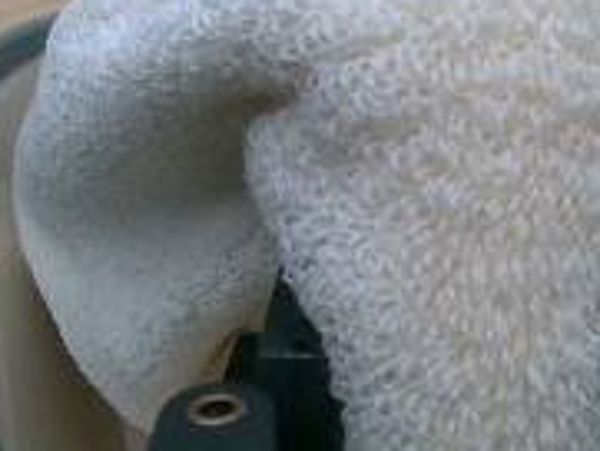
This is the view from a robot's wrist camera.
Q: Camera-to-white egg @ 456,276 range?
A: I can't see the white egg here.
Q: Find the towel and give the pixel.
A: 455,187
